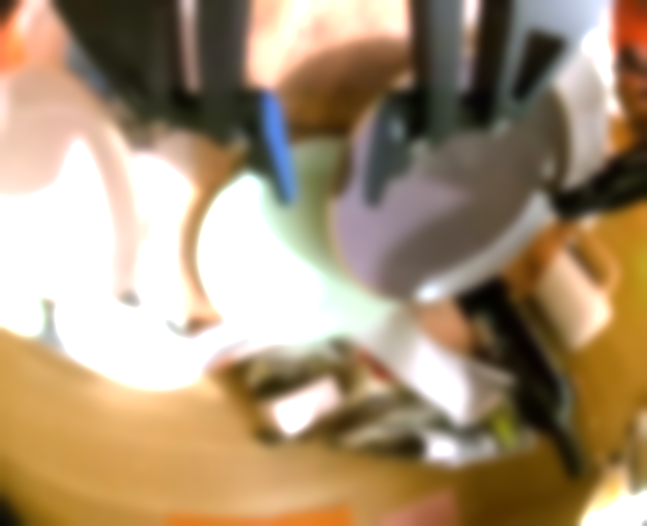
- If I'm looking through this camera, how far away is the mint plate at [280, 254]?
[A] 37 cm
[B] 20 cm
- B
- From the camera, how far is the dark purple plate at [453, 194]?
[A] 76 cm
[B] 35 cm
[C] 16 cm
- C
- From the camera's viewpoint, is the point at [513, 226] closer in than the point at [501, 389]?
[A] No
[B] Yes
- B
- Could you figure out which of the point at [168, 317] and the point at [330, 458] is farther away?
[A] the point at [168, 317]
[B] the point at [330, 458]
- B
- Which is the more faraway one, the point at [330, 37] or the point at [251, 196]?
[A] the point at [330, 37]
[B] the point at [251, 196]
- B
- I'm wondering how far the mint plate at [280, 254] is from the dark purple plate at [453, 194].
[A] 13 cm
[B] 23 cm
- A
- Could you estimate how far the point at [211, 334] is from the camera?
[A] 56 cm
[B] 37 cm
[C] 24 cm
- C
